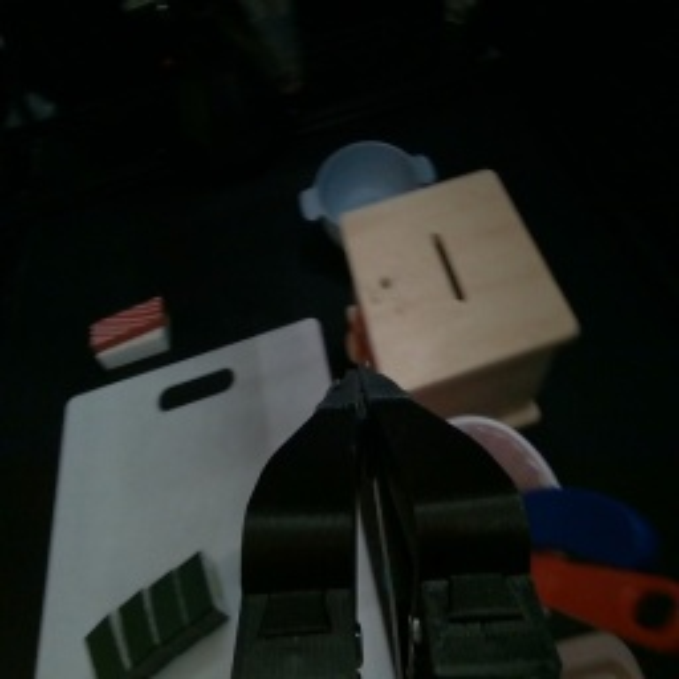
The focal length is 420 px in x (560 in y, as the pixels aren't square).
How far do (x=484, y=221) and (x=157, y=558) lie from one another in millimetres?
360

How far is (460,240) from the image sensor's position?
0.358 metres

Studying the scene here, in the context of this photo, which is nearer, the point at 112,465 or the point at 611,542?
the point at 611,542

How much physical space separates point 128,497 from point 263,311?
0.651ft

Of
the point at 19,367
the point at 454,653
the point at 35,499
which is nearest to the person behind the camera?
the point at 454,653

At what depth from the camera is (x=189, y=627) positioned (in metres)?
0.304

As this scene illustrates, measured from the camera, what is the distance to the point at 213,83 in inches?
21.03

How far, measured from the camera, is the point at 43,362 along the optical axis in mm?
479

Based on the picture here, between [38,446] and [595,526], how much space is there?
0.490 metres

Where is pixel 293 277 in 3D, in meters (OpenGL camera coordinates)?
(-0.055, 0.058, -0.504)

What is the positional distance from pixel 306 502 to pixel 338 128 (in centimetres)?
62.4

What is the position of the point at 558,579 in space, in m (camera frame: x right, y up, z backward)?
(0.113, -0.092, -0.213)

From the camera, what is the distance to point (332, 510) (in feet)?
0.241

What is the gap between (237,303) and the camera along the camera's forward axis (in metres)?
0.492

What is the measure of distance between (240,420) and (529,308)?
0.275 metres

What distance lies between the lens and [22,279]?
21.76 inches

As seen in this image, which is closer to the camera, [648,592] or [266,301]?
[648,592]

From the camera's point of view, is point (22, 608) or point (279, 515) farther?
point (22, 608)

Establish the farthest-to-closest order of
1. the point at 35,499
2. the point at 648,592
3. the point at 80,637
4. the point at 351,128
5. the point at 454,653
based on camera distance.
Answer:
1. the point at 351,128
2. the point at 35,499
3. the point at 80,637
4. the point at 648,592
5. the point at 454,653

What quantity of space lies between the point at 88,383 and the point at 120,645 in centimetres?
23.6

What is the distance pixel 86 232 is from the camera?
1.943 ft

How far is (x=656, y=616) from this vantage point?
17.2cm

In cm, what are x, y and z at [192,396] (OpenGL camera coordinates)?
(-15.3, -4.4, -43.4)
